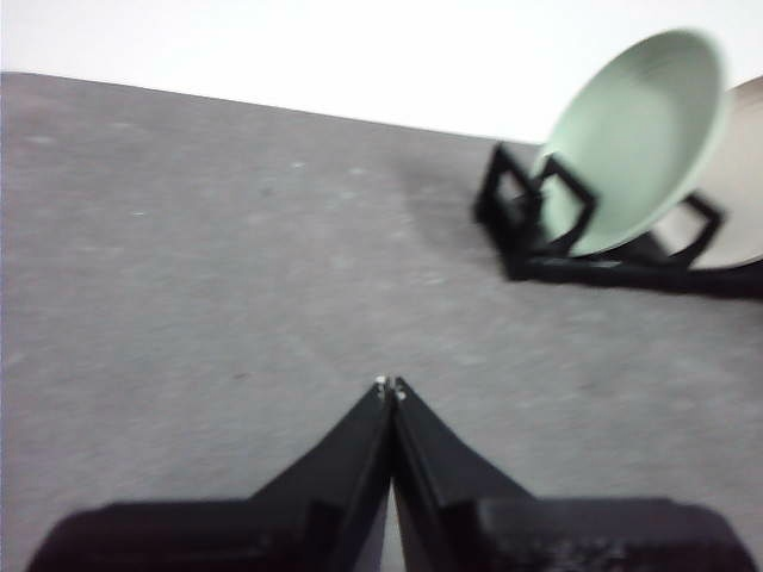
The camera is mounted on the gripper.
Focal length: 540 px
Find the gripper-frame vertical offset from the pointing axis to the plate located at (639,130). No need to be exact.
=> 3 cm up
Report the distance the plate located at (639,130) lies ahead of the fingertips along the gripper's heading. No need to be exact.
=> 38 cm
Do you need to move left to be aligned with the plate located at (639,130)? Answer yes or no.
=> No
